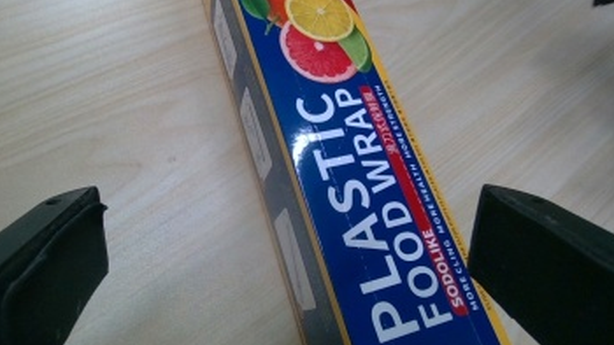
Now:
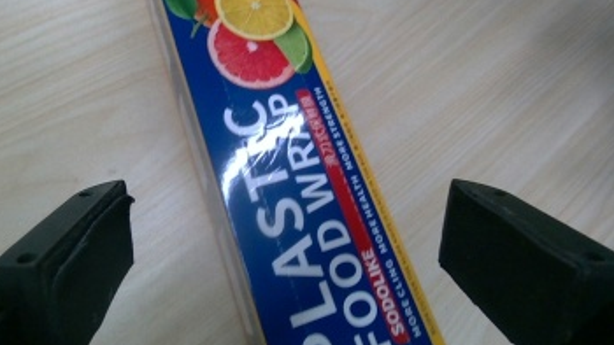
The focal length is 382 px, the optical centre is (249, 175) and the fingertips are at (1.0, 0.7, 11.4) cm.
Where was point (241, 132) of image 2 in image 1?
[312, 119]
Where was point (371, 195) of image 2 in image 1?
[427, 182]
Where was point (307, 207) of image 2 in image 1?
[372, 188]
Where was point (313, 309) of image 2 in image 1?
[380, 279]
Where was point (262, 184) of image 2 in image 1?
[331, 166]
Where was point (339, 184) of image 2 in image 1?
[400, 170]
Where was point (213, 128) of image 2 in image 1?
[286, 114]
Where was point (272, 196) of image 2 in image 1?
[341, 177]
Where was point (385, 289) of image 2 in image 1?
[444, 266]
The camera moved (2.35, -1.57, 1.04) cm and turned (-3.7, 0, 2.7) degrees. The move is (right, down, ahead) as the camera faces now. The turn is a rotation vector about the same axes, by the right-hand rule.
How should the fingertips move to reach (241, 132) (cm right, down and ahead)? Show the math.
In image 1: (312, 119)
Lens distortion: small
Without the rotation = (312, 119) rotated by (3.7, 0, -2.7) degrees = (309, 91)
Parallax in x = 309 - 241 = 68 px
Pixels from centre = 309 - 249 = 60 px
Depth = (focal length * move right - pixels from centre * move ahead) / parallax = (382 * 2.35 - 60 * 1.04) / 68 = (897.7 - 62.4) / 68 = 835.3 / 68 = 12.3 cm
Right of the camera = (x - centre x) * depth / focal length = (241 - 249) * 12.3 / 382 = -0.3 cm
Down from the camera = (y - centre y) * depth / focal length = (132 - 175) * 12.3 / 382 = -1.4 cm
Offset = (right, down, depth) - fingertips = (-0.3, -1.4, 12.3) - (1.0, 0.7, 11.4) = (-1.3, -2.1, 0.9) cm
Is that point where the fingertips would close? no
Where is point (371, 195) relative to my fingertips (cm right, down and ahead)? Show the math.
In image 1: (427, 182)
Lens distortion: small
Without the rotation = (427, 182) rotated by (3.7, 0, -2.7) degrees = (427, 149)
Parallax in x = 427 - 371 = 56 px
Pixels from centre = 427 - 249 = 178 px
Depth = (focal length * move right - pixels from centre * move ahead) / parallax = (382 * 2.35 - 178 * 1.04) / 56 = (897.7 - 185.12) / 56 = 712.58 / 56 = 12.7 cm
Right of the camera = (x - centre x) * depth / focal length = (371 - 249) * 12.7 / 382 = 4.1 cm
Down from the camera = (y - centre y) * depth / focal length = (195 - 175) * 12.7 / 382 = 0.7 cm
Offset = (right, down, depth) - fingertips = (4.1, 0.7, 12.7) - (1.0, 0.7, 11.4) = (3.1, 0.0, 1.3) cm
Is that point where the fingertips would close? maybe
